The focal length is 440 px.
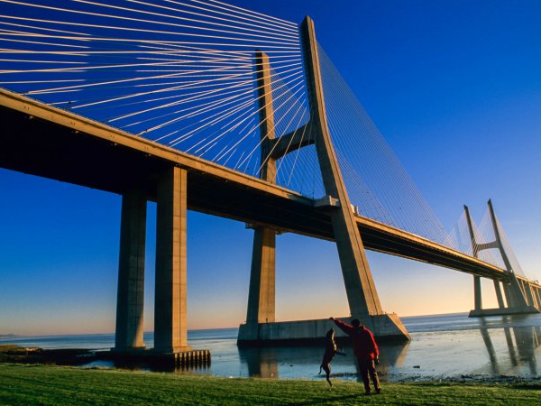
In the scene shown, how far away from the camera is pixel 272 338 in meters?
43.4

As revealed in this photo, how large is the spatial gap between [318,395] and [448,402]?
2386mm

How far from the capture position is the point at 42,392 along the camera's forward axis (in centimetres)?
930

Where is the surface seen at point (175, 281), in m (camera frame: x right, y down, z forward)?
(-5.81, 4.82, 26.85)

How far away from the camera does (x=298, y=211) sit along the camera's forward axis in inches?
1712

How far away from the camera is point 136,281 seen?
31.2 meters

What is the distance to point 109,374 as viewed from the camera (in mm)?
13133

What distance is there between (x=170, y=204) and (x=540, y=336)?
31.0m

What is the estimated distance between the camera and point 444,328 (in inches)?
2952

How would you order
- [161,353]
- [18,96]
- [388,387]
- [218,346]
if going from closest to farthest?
[388,387]
[18,96]
[161,353]
[218,346]

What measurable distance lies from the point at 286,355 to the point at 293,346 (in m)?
9.94

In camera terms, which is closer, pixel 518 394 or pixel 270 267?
pixel 518 394

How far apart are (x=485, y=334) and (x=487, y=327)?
2081 cm

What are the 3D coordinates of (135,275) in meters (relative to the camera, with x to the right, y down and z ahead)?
(-9.61, 5.17, 31.28)

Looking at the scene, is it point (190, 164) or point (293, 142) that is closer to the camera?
point (190, 164)

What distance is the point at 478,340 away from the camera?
120 feet

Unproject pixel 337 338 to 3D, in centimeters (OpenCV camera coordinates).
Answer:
(614, 1242, 4047)

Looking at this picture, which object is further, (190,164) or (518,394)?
(190,164)

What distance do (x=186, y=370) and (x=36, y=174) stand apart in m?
17.9

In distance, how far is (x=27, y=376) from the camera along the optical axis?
40.6 ft

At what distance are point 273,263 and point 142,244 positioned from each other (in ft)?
60.6

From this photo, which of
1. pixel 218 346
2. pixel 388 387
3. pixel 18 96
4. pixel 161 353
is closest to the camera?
pixel 388 387

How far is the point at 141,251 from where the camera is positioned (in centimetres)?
3205
